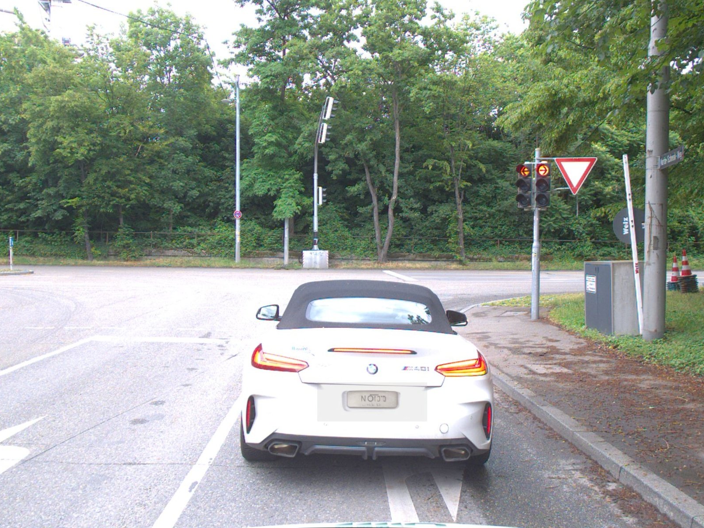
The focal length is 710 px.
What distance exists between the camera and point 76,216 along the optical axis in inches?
1592

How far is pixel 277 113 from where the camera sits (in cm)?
4075

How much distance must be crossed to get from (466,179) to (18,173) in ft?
83.2

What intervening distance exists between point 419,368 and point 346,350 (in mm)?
493

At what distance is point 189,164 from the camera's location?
39985mm

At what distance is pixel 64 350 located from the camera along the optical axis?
10.5 m

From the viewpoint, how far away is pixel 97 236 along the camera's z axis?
136 feet

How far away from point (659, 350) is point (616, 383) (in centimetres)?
234

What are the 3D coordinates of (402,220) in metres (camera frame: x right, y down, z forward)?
(3.12, -2.59, 43.94)

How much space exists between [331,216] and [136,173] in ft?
37.0

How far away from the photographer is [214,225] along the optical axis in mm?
43992

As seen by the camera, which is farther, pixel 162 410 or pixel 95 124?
pixel 95 124

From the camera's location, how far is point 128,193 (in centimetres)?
3848

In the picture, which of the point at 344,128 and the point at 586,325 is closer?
the point at 586,325

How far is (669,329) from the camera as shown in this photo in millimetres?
12292

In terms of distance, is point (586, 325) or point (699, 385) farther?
point (586, 325)

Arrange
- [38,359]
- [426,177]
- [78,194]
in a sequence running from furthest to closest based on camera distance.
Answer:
[426,177]
[78,194]
[38,359]

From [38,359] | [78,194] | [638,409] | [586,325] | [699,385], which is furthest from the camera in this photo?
[78,194]

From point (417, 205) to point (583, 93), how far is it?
78.4ft

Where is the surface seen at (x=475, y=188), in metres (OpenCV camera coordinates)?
(7.26, -4.20, 41.66)

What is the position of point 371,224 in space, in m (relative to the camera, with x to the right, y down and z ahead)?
(1.13, -2.20, 41.39)

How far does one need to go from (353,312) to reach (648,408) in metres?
3.58

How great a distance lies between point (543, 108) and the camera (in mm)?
16525
